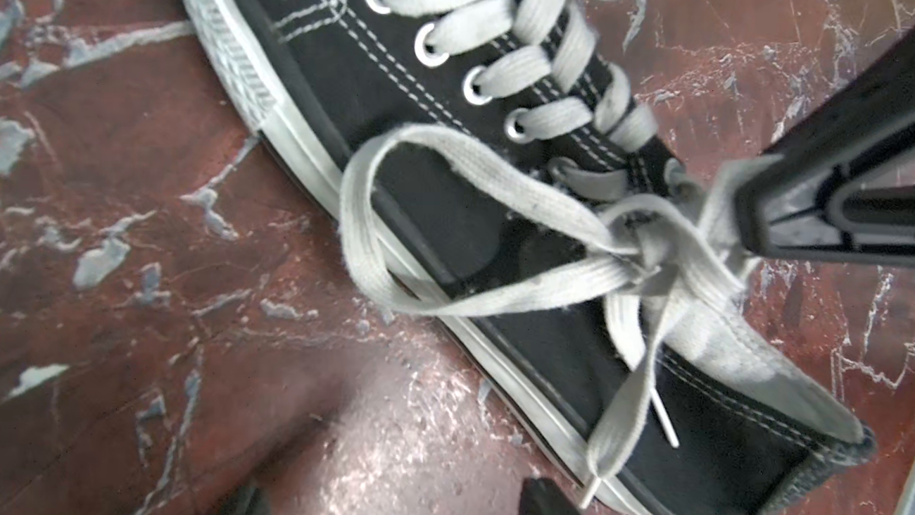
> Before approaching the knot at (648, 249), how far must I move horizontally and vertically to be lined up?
6.1 centimetres to the right, 3.3 centimetres up
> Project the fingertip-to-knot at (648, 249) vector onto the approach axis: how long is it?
3.7 centimetres
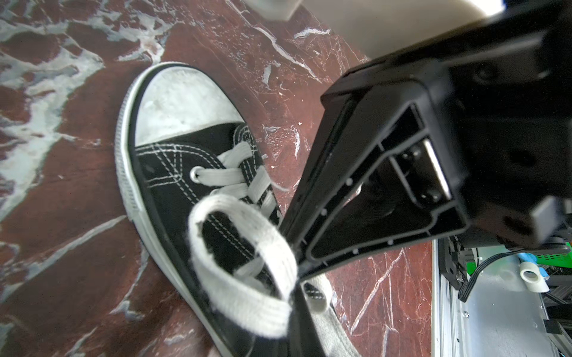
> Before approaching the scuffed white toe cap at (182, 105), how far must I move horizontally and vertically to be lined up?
6.3 centimetres to the left, 7.0 centimetres up
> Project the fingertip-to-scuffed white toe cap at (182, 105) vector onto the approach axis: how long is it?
6.7 centimetres
